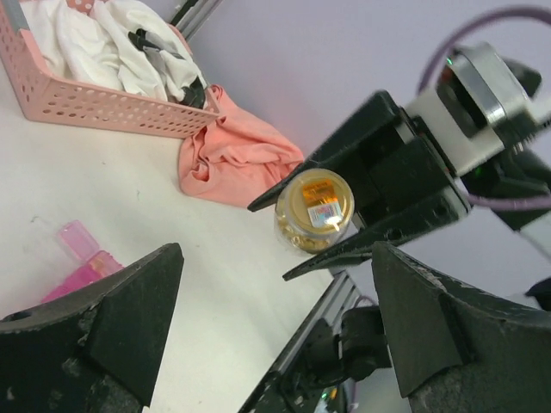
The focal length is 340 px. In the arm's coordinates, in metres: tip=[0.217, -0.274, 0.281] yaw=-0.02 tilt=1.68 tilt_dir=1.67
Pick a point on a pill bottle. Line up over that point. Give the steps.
Pill bottle: pixel (314, 206)
Going straight down, the gripper lands at: (34, 405)
Offset right in the image ≈ 0.025 m
Offset up in the image ≈ 0.044 m
Image right, in the arm's axes = (cos(yaw), sin(yaw)) = (cos(-0.02), sin(-0.02)) = (1.000, -0.020)
Image up, in the arm's axes = (-sin(yaw), cos(yaw)) = (0.020, 1.000)
Move = offset right × image right + offset up × image up = 0.025 × (1.000, -0.020) + 0.044 × (0.020, 1.000) = (0.026, 0.043) m
Target = tip + move = (0.217, -0.274) + (0.026, 0.043) = (0.243, -0.231) m
Length of the move = √(0.026² + 0.043²) = 0.050 m
Lined up before the move (within 0.02 m)? 0.050 ≥ 0.02, so no
